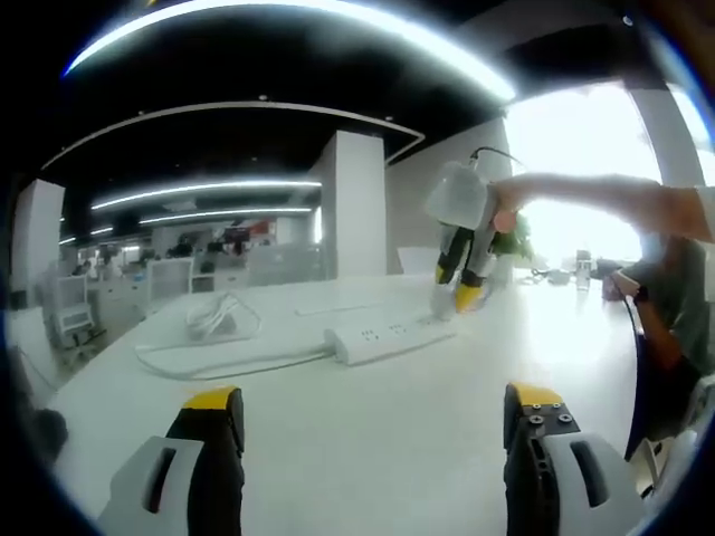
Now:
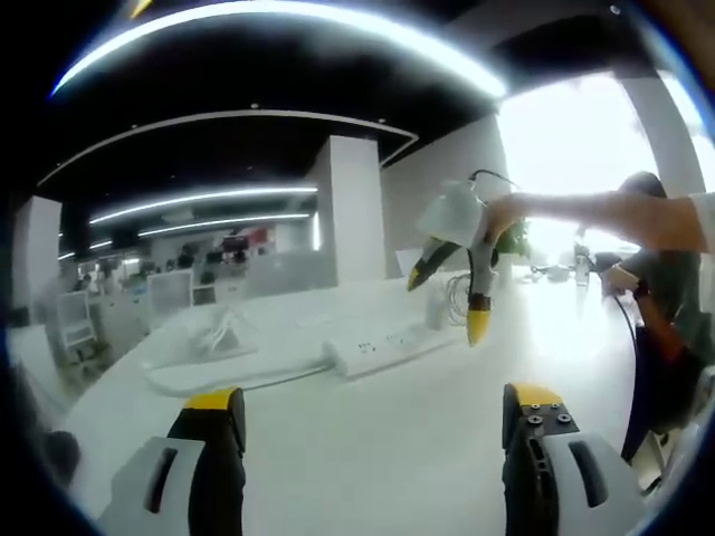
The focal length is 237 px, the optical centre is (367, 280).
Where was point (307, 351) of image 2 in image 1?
[308, 338]
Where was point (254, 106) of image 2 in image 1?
[262, 98]
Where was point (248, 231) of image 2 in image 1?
[250, 223]
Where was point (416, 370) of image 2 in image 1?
[419, 360]
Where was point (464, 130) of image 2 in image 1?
[470, 131]
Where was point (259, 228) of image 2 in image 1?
[261, 221]
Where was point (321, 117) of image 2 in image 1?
[328, 112]
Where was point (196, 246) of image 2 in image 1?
[197, 236]
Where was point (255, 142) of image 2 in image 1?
[261, 134]
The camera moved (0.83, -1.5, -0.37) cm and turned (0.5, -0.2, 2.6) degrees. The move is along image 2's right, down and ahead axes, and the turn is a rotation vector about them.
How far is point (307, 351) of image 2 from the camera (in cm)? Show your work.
Match in image 1: (308, 338)
Lens distortion: small
Without the rotation = (308, 338) rotated by (-0.5, 0.2, -2.6) degrees = (311, 343)
Disparity in y = 343 − 351 = -8 px, too small to triangulate
Depth ≈ 37.5 cm
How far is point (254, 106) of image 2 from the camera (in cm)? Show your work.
Match in image 1: (262, 98)
Lens distortion: too large to triangulate
Depth ≈ 170.8 cm
